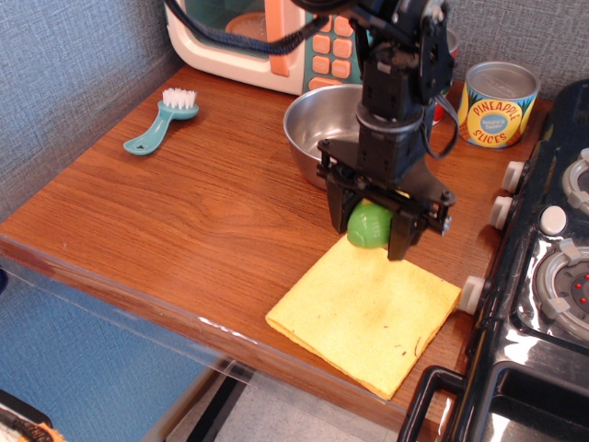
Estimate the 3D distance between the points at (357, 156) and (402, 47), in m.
0.074
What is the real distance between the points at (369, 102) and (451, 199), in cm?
7.9
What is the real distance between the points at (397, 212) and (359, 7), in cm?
15.5
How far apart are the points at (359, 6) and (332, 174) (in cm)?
15.4
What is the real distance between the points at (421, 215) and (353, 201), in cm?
6.3
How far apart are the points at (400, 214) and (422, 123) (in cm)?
5.9
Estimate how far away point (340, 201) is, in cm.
39.1
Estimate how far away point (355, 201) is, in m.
0.411
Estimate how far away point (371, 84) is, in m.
0.321
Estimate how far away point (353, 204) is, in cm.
41.1
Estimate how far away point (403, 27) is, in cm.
26.9
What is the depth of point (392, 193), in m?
0.377
